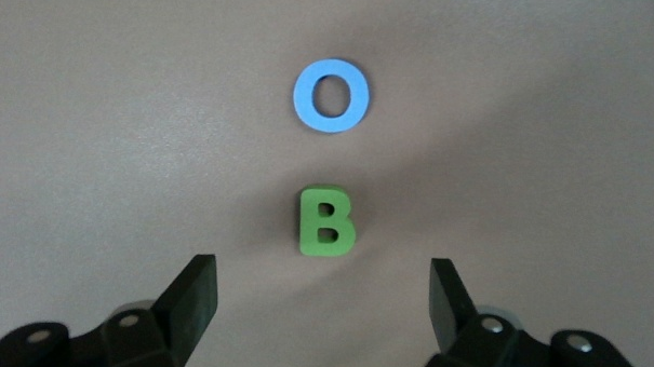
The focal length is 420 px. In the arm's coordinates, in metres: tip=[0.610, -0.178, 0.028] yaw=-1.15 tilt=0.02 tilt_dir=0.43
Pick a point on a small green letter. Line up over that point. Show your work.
Small green letter: pixel (328, 230)
Where the gripper would land: (326, 256)
Gap right in the image ≈ 0.001 m
Gap up in the image ≈ 0.010 m
Image right, in the arm's axes = (cos(yaw), sin(yaw)) = (cos(-1.15), sin(-1.15)) = (0.408, -0.913)
Image up, in the arm's axes = (-sin(yaw), cos(yaw)) = (0.913, 0.408)
Move = gap right · image right + gap up · image up = 0.001 · (0.408, -0.913) + 0.010 · (0.913, 0.408) = (0.010, 0.003) m
Goal = tip + move = (0.610, -0.178) + (0.010, 0.003) = (0.620, -0.175) m
Length of the move = √(0.010² + 0.003²) = 0.010 m
Already lined up (within 0.02 m)? 0.010 < 0.02, so yes
